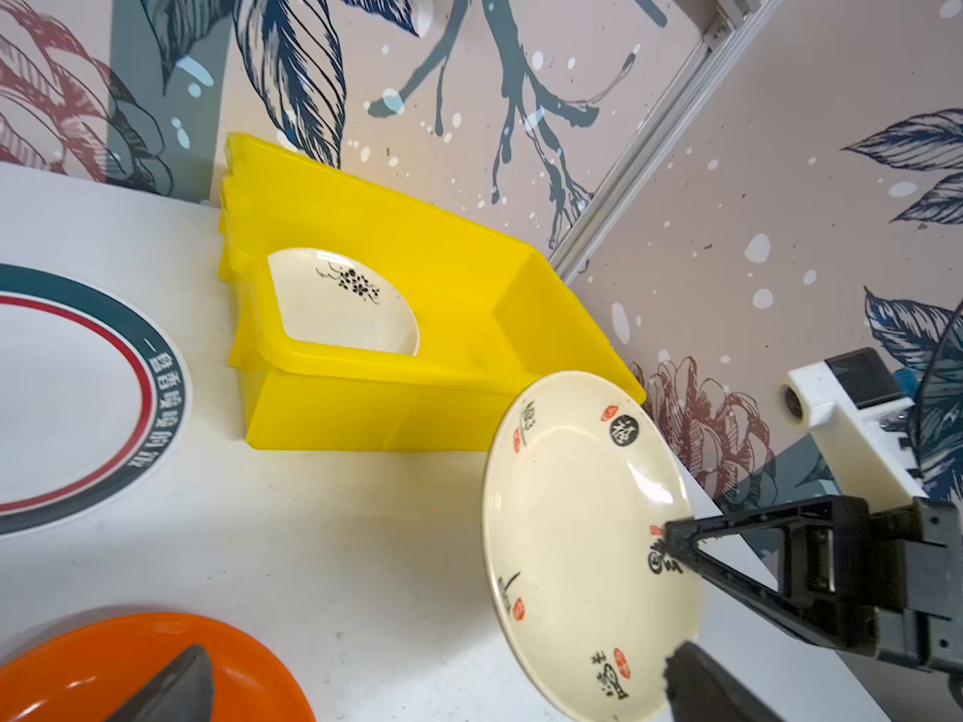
> Could you tell me how far to the left or right the orange plate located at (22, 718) is from the fingers? Answer in a sentence.
That's 15.5 cm to the left.
> how far till the fingertips are even with the orange plate
Tell me briefly.
The orange plate: 4.7 cm.
> I'm the arm. In my wrist camera, how far is the orange plate above or below where I'm pointing? Tell me briefly.
Approximately 9.1 cm down.
